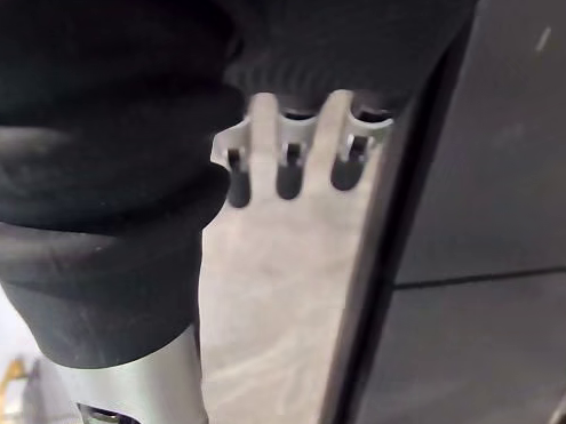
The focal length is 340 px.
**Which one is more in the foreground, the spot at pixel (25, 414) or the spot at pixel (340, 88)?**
spot at pixel (340, 88)

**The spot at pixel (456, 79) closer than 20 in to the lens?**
yes

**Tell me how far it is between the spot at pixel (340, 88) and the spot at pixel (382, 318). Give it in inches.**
9.6

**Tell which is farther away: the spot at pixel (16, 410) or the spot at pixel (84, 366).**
spot at pixel (16, 410)

